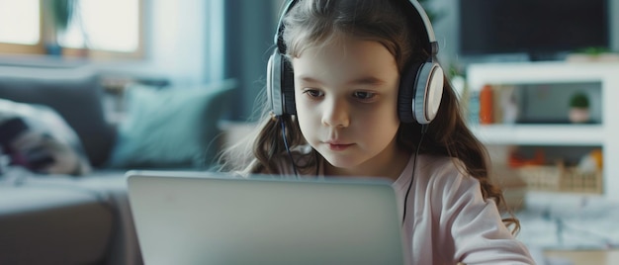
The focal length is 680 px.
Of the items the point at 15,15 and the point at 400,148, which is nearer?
the point at 400,148

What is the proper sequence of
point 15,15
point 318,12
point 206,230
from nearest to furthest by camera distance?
point 206,230, point 318,12, point 15,15

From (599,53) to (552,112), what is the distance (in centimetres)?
59

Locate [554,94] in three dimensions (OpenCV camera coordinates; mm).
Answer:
(1537, -239, 4285)

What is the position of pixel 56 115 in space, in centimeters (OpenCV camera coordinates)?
(-87, -6, 235)

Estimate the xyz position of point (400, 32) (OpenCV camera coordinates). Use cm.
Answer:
(11, -12, 82)

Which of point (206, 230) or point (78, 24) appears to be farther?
point (78, 24)

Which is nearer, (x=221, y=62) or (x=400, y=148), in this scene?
(x=400, y=148)

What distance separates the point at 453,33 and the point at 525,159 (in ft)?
3.05

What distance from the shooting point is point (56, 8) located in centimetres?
311

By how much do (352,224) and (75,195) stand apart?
1387mm

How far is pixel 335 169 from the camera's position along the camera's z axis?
0.97m

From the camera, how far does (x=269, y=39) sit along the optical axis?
394cm

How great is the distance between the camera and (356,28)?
31.3 inches

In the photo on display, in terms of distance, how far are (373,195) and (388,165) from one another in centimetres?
36

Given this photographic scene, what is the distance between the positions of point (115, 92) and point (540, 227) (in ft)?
6.83

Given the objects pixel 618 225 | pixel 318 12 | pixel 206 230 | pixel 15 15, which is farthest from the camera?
pixel 15 15

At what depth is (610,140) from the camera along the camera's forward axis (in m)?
3.66

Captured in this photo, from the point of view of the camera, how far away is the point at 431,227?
2.79 ft

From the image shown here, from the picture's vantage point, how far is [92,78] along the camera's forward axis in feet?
8.90

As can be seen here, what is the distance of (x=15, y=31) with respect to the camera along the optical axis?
315 centimetres

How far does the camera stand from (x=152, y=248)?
70 cm

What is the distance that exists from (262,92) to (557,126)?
3.16m
